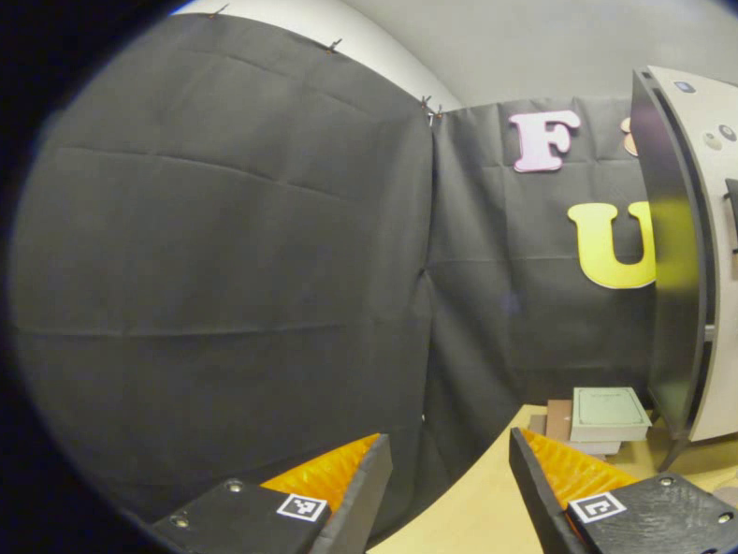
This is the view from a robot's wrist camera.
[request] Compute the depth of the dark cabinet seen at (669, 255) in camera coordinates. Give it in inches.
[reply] Around 16in.
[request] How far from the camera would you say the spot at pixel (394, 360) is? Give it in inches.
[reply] Around 36in.
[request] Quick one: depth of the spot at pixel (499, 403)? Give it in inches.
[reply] Around 36in.
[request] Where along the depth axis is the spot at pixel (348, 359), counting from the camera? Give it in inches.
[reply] Around 31in.
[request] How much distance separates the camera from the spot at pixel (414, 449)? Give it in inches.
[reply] Around 36in.
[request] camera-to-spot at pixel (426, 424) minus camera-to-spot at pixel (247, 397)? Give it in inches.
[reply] Around 17in.
